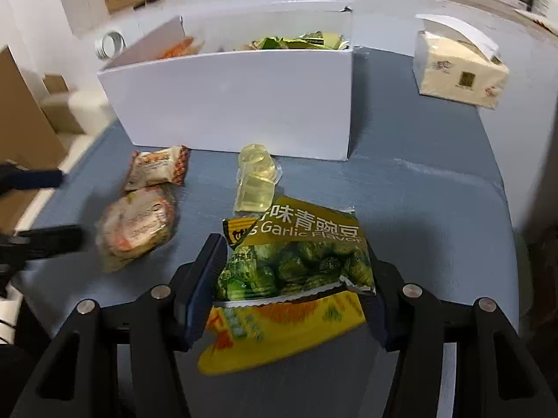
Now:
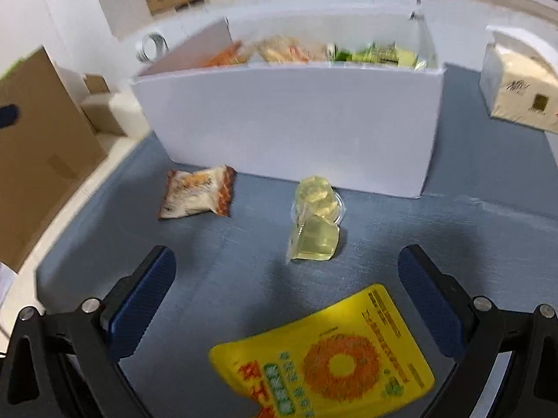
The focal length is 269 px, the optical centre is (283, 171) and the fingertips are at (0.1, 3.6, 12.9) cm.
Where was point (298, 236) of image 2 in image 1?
[239, 191]
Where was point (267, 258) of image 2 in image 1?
[217, 214]
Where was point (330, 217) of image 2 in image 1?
[268, 178]
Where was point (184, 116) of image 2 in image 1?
[144, 102]
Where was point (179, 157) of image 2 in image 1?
[140, 140]
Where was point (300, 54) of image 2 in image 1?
[249, 45]
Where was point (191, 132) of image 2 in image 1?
[150, 116]
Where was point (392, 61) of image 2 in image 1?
[318, 43]
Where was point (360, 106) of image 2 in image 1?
[287, 82]
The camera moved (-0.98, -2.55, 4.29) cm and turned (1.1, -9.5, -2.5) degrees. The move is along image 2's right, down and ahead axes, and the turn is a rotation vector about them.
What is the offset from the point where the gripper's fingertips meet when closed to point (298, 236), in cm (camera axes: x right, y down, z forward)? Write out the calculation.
In image 1: (239, 191)
Lens distortion: small
Corrected for the turn = (239, 191) rotated by (-1.1, 9.5, 2.5) degrees = (283, 195)
Parallax in y = 195 - 236 = -41 px
Pixels from centre = 195 - 171 = 24 px
Depth = (focal length × move down - pixels from centre × move ahead) / parallax = (269 × (-2.55) - 24 × 4.29) / (-41) = (-685.95 - 102.96) / (-41) = -788.91 / (-41) = 19.2 cm
Right of the camera ≈ 1.0 cm
Down from the camera ≈ 4.8 cm
From the fingertips = (right, down, depth) - fingertips = (1.0, 4.8, 19.2) - (0.1, 3.6, 12.9) = (0.9, 1.2, 6.3) cm
If I closed now, would that point be between the fingertips? no
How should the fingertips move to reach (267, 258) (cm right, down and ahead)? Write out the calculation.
In image 1: (217, 214)
Lens distortion: small
Corrected for the turn = (217, 214) rotated by (-1.1, 9.5, 2.5) degrees = (261, 216)
Parallax in y = 216 - 258 = -42 px
Pixels from centre = 216 - 171 = 45 px
Depth = (focal length × move down - pixels from centre × move ahead) / parallax = (269 × (-2.55) - 45 × 4.29) / (-42) = (-685.95 - 193.05) / (-42) = -879 / (-42) = 20.9 cm
Right of the camera ≈ -1.4 cm
Down from the camera ≈ 7.1 cm
From the fingertips = (right, down, depth) - fingertips = (-1.4, 7.1, 20.9) - (0.1, 3.6, 12.9) = (-1.5, 3.5, 8.0) cm
If I closed now, would that point be between the fingertips? no
